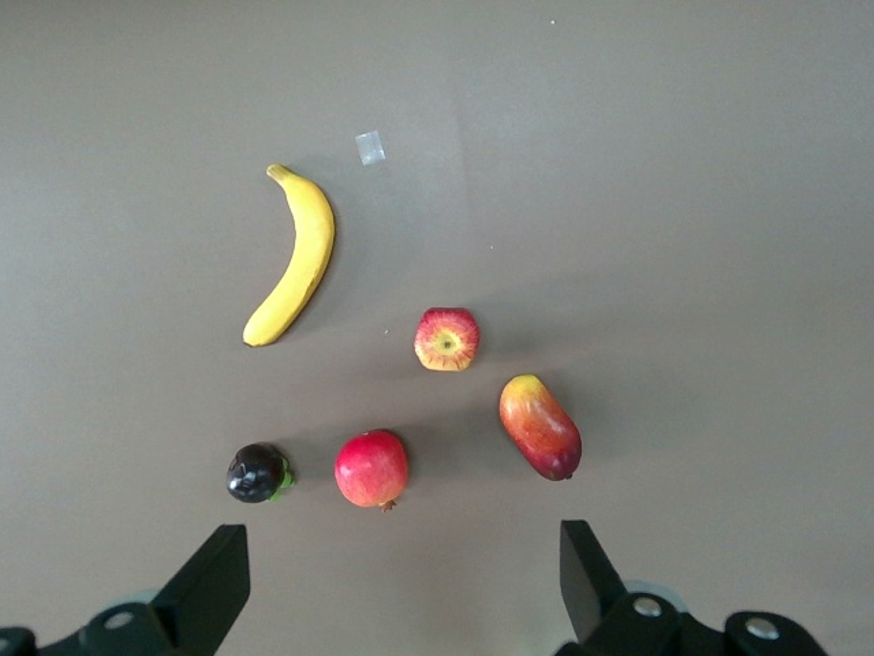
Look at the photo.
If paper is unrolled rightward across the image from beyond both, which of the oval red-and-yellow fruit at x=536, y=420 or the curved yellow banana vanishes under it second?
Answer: the oval red-and-yellow fruit
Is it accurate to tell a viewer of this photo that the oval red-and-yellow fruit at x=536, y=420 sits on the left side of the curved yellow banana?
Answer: no
